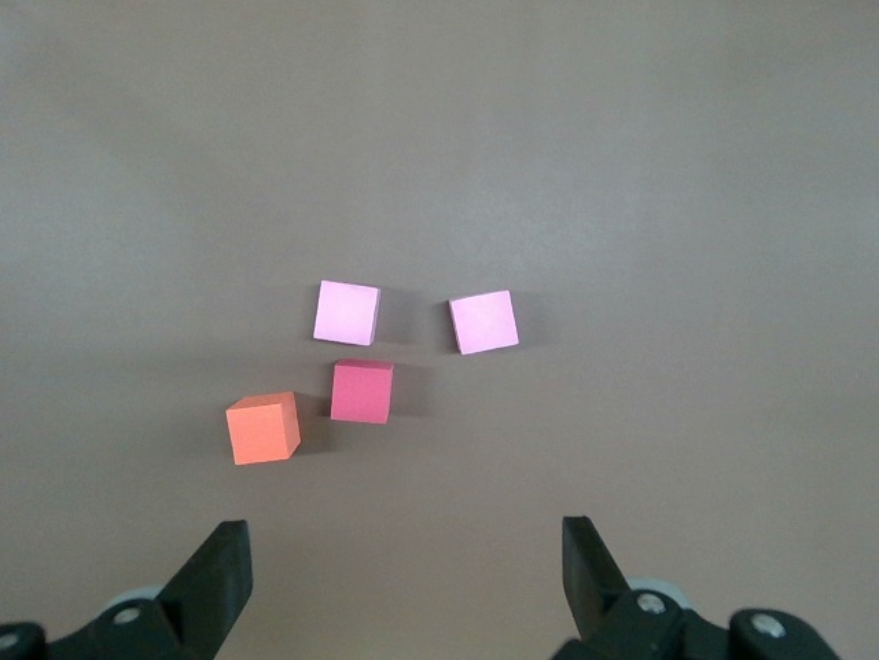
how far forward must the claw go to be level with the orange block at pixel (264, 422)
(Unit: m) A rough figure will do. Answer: Around 0.40 m to go.
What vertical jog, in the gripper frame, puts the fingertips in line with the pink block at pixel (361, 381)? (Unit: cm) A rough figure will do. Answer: For the arm to point straight at the pink block at pixel (361, 381), its up/down shift in the gripper's own frame is 4 cm down.
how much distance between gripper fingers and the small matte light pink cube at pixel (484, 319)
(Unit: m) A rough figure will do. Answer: I estimate 0.41 m.
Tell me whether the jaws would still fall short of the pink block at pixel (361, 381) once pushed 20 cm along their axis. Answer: Yep
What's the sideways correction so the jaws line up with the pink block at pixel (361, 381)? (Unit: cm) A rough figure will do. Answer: For the pink block at pixel (361, 381): 7 cm to the left.
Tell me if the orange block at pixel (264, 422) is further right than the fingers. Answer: Nope
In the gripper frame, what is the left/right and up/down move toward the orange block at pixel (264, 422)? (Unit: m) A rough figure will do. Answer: The sideways and vertical offset from the gripper's axis to the orange block at pixel (264, 422) is 0.18 m to the left and 0.08 m down.
